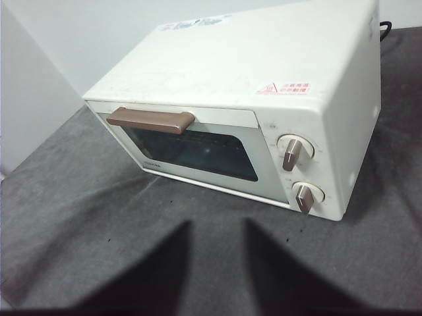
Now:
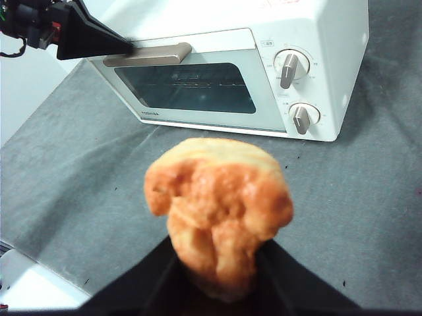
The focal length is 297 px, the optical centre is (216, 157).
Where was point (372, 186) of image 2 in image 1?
[378, 277]
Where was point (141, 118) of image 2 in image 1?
[143, 167]
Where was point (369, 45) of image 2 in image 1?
[381, 114]
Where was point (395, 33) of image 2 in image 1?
[408, 103]
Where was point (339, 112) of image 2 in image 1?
[346, 192]
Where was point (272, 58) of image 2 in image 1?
[275, 139]
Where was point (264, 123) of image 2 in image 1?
[266, 192]
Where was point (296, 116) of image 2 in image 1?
[299, 195]
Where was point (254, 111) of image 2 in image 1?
[256, 180]
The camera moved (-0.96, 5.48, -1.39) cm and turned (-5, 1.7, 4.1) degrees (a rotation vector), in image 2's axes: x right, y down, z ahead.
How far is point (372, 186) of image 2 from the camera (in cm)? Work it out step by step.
Same point in image 1: (378, 277)
Lens distortion: small
Without the rotation = (378, 277) rotated by (5, -1.7, -4.1) degrees = (369, 235)
Parallax in y = 235 - 186 = 49 px
Pixels from centre = 235 - 157 = 78 px
Depth = (focal length * move down - pixels from centre * move ahead) / parallax = (297 * 5.48 - 78 * (-1.39)) / 49 = (1627.56 - (-108.42)) / 49 = 1735.98 / 49 = 35.4 cm
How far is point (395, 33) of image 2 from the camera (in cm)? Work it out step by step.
Same point in image 1: (408, 103)
Lens distortion: small
Without the rotation = (408, 103) rotated by (5, -1.7, -4.1) degrees = (394, 64)
Parallax in y = 64 - 33 = 31 px
Pixels from centre = 64 - 157 = -93 px
Depth = (focal length * move down - pixels from centre * move ahead) / parallax = (297 * 5.48 - (-93) * (-1.39)) / 31 = (1627.56 - 129.27) / 31 = 1498.29 / 31 = 48.3 cm
